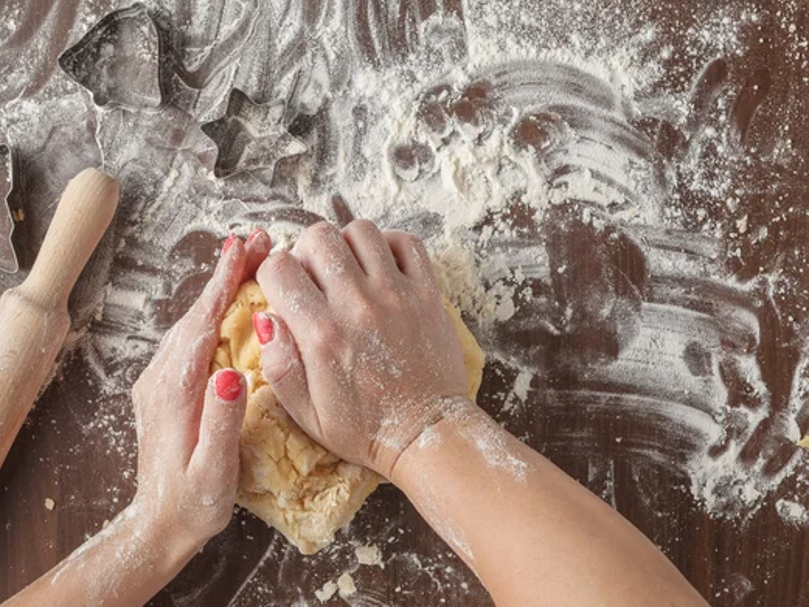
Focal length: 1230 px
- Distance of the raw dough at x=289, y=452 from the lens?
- around 65.5 cm
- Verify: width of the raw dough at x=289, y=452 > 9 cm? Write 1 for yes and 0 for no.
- 1
